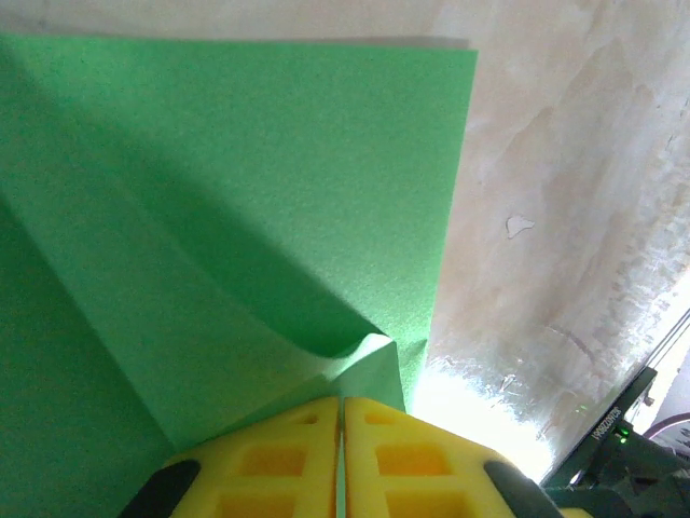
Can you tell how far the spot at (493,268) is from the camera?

11.8 cm

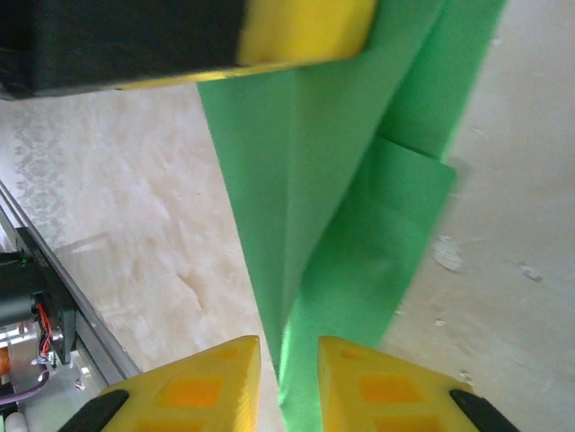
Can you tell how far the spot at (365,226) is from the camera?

9.5 cm

